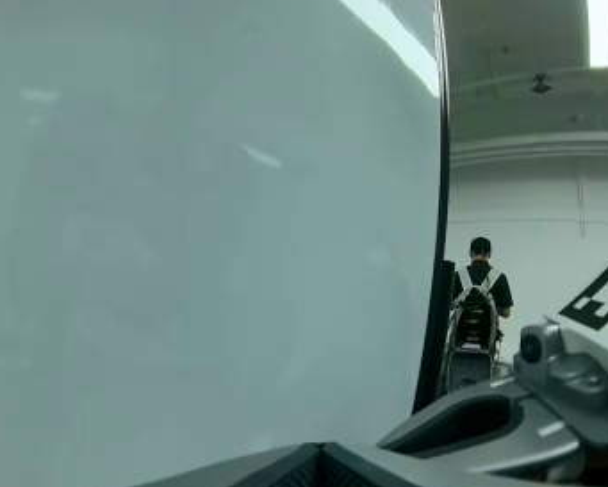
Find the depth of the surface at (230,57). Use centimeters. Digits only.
13.6
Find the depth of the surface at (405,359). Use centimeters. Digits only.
23.6
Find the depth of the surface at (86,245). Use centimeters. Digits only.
9.0
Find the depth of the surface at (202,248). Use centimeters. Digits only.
12.4
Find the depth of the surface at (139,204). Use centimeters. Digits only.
10.6
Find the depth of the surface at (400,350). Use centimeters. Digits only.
23.1
